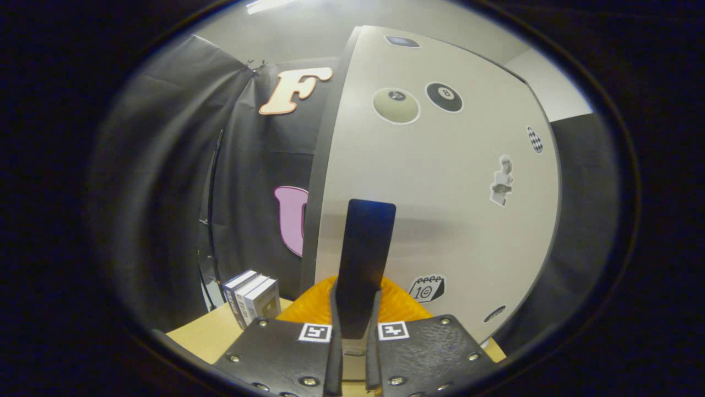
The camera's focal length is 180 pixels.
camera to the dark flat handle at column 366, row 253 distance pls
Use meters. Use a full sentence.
Along the camera's viewing axis, the dark flat handle at column 366, row 253 is 0.099 m out.

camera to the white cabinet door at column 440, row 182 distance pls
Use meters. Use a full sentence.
Along the camera's viewing axis, the white cabinet door at column 440, row 182 is 0.130 m out.

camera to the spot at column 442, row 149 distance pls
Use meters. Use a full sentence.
Along the camera's viewing axis, the spot at column 442, row 149 is 0.128 m out.

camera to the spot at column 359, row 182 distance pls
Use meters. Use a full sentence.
Along the camera's viewing axis, the spot at column 359, row 182 is 0.129 m out.

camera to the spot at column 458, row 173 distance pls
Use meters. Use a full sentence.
Along the camera's viewing axis, the spot at column 458, row 173 is 0.130 m out.

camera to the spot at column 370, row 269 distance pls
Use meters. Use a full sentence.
Along the camera's viewing axis, the spot at column 370, row 269 is 0.099 m out.

